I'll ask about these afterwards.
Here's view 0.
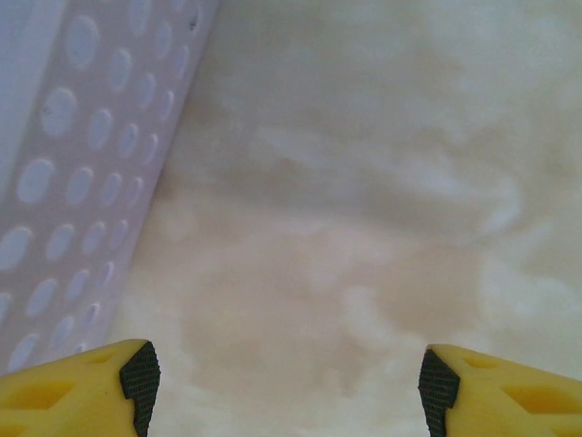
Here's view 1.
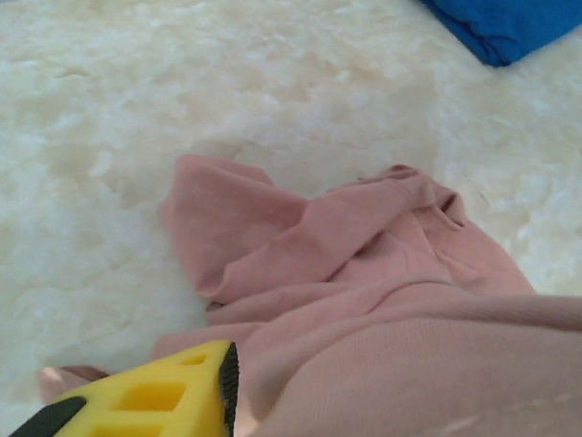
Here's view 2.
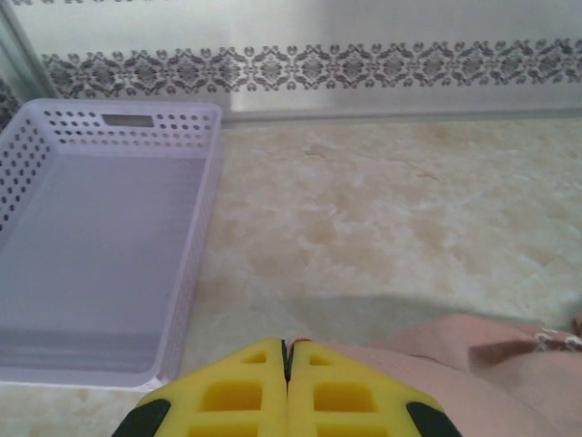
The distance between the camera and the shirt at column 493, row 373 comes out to 35.7 cm.
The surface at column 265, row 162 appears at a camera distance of 53.2 cm.
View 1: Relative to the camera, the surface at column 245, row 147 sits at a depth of 33.1 cm.
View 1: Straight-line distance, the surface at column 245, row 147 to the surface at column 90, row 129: 13.5 cm.
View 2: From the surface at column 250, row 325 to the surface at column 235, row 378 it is 32.6 cm.
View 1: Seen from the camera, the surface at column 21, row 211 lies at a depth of 28.9 cm.
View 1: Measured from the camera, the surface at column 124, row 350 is 25.7 cm away.
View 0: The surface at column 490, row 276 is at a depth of 13.6 cm.
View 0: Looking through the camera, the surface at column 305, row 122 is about 14.0 cm away.
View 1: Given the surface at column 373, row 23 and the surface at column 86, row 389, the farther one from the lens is the surface at column 373, row 23.
